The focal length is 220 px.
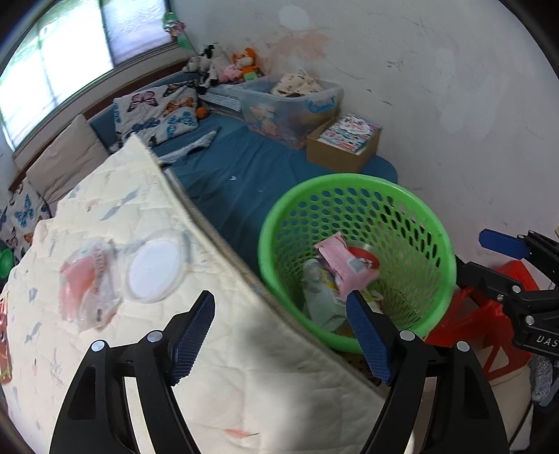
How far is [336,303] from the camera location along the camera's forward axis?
303 millimetres

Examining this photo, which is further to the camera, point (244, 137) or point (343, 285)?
point (244, 137)

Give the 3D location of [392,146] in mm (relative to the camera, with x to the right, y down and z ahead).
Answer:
(471, -376, 743)

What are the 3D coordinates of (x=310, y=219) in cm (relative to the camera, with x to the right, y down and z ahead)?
(5.4, -3.0, 36.7)

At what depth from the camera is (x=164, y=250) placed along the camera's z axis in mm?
226

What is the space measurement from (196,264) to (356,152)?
26.97 inches

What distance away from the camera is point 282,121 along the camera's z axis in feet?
2.51

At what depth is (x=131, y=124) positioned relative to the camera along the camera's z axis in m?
0.99

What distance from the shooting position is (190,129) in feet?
3.62

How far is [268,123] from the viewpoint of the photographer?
0.83 m

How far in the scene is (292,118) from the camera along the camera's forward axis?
2.416 ft

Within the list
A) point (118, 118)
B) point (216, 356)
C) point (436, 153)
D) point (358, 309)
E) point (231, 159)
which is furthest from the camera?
point (118, 118)

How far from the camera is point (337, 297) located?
31.9 cm

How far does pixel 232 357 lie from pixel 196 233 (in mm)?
143

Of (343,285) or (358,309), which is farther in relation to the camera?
(343,285)

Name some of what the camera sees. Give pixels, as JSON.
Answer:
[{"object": "clear packaging", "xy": [87, 283]}]

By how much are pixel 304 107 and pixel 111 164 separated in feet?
2.16

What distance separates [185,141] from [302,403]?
1234 mm
